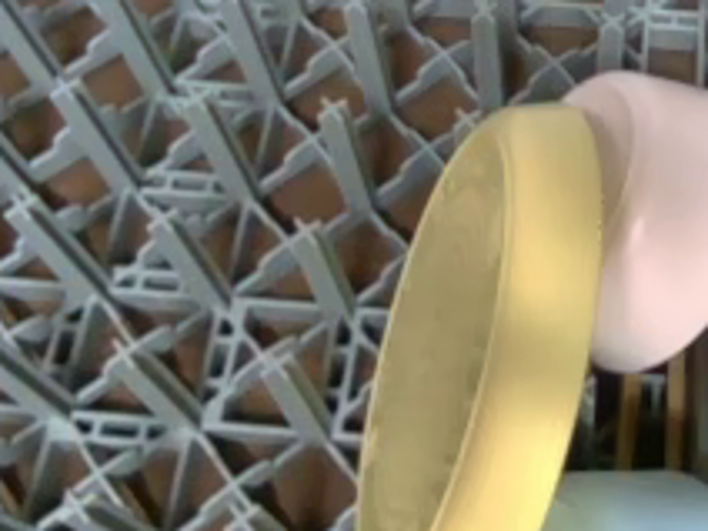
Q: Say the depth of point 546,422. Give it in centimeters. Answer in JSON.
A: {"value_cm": 27.7}
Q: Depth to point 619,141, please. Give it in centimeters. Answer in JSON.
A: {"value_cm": 37.2}
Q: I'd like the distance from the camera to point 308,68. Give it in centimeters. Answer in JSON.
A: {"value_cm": 53.8}
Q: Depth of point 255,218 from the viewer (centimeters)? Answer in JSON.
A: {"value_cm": 51.2}
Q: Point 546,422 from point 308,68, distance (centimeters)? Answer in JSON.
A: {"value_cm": 30.2}
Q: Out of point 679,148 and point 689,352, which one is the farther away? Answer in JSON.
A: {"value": "point 689,352"}
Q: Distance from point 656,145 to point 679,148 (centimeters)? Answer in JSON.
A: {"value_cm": 0.9}
